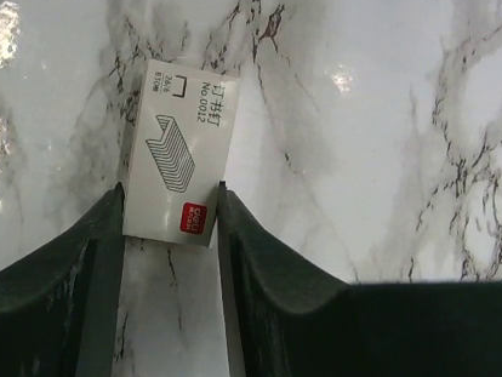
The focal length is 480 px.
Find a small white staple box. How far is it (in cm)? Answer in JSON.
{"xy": [177, 138], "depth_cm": 14.5}
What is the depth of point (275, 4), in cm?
17.4
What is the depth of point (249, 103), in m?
0.167
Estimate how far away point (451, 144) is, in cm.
18.1
